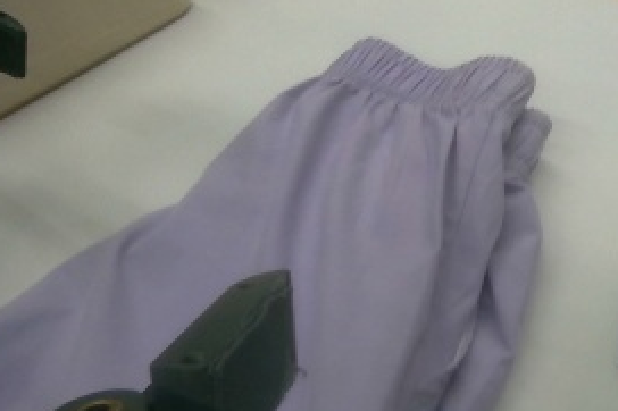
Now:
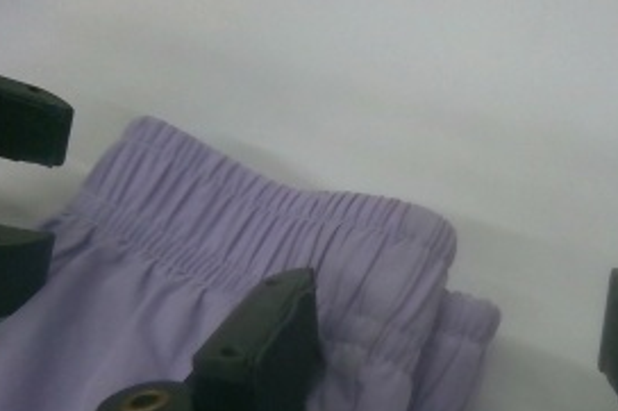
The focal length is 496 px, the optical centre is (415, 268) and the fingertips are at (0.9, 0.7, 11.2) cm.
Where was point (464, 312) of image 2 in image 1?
[535, 116]
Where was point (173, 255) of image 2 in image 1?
[383, 90]
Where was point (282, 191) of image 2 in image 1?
[439, 71]
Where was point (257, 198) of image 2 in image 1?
[427, 72]
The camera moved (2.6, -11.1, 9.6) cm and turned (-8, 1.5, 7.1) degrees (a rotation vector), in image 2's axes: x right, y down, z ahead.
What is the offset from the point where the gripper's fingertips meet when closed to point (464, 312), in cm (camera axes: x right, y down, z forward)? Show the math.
Same point in image 1: (535, 116)
Lens distortion: small
Corrected for the turn = (535, 116) rotated by (8, -1.5, -7.1) degrees = (503, 24)
Disparity in y = 24 - 312 = -288 px
Pixels from centre = 24 - 268 = -244 px
Depth = (focal length * move down - pixels from centre * move ahead) / disparity = (496 * (-11.1) - (-244) * 9.6) / (-288) = (-5505.6 - (-2342.4)) / (-288) = -3163.2 / (-288) = 11.0 cm
Right of the camera = (x - centre x) * depth / focal length = (464 - 415) * 11.0 / 496 = 1.1 cm
Down from the camera = (y - centre y) * depth / focal length = (312 - 268) * 11.0 / 496 = 1.0 cm
From the fingertips = (right, down, depth) - fingertips = (1.1, 1.0, 11.0) - (0.9, 0.7, 11.2) = (0.2, 0.3, -0.2) cm
If I closed now, would that point be between the fingertips? yes
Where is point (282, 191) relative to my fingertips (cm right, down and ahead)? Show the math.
Same point in image 1: (439, 71)
Lens distortion: small
Corrected for the turn = (439, 71) rotated by (8, -1.5, -7.1) degrees = (397, -15)
Disparity in y = -15 - 191 = -206 px
Pixels from centre = -15 - 268 = -283 px
Depth = (focal length * move down - pixels from centre * move ahead) / disparity = (496 * (-11.1) - (-283) * 9.6) / (-206) = (-5505.6 - (-2716.8)) / (-206) = -2788.8 / (-206) = 13.5 cm
Right of the camera = (x - centre x) * depth / focal length = (282 - 415) * 13.5 / 496 = -3.6 cm
Down from the camera = (y - centre y) * depth / focal length = (191 - 268) * 13.5 / 496 = -2.1 cm
From the fingertips = (right, down, depth) - fingertips = (-3.6, -2.1, 13.5) - (0.9, 0.7, 11.2) = (-4.5, -2.8, 2.3) cm
If I closed now, would that point be between the fingertips? no
